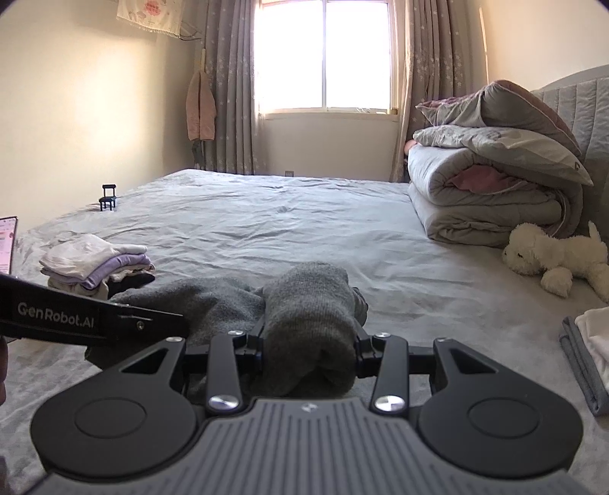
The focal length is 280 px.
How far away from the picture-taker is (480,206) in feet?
2.101

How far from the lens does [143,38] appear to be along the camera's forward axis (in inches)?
62.99

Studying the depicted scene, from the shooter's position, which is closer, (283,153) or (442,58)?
(442,58)

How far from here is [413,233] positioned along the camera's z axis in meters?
0.737

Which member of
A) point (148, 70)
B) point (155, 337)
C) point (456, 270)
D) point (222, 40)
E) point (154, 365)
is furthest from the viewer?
point (222, 40)

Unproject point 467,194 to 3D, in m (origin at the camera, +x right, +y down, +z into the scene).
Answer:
(0.417, -0.155, 0.644)

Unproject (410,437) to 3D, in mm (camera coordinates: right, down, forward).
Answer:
(21, 37, 45)

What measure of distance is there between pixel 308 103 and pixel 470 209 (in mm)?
2258

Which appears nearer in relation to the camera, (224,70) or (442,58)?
(442,58)

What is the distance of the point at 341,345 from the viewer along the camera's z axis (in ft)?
0.333

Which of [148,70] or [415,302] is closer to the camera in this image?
[415,302]

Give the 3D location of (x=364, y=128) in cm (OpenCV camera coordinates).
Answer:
(50.4, -110.5, 231.0)

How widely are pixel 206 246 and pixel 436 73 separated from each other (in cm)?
235.7

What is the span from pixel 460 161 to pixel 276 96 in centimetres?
234.6

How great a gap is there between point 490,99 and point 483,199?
0.293 m

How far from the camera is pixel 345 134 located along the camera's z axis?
2.370 meters

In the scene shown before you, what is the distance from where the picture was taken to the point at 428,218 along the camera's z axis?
2.344ft

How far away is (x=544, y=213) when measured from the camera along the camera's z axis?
572mm

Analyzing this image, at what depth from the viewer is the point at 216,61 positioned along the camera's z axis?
2.238 metres

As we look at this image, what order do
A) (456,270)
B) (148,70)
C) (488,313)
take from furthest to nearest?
(148,70) → (456,270) → (488,313)

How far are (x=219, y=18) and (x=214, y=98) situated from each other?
957 millimetres

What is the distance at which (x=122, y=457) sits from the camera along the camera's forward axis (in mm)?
34

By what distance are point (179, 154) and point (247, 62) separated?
3.645 ft
